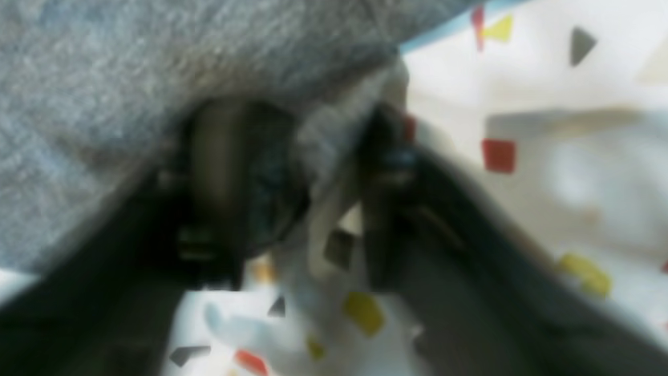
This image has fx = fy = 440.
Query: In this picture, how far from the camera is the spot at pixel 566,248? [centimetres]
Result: roughly 10.3 cm
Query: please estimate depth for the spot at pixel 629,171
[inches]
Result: roughly 3.7 in
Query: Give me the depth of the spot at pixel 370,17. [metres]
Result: roughly 0.091 m
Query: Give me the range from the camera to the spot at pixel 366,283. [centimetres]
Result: roughly 11.3 cm
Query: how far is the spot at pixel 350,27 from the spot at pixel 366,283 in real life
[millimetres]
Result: roughly 61 mm
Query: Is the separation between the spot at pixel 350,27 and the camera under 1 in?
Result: no
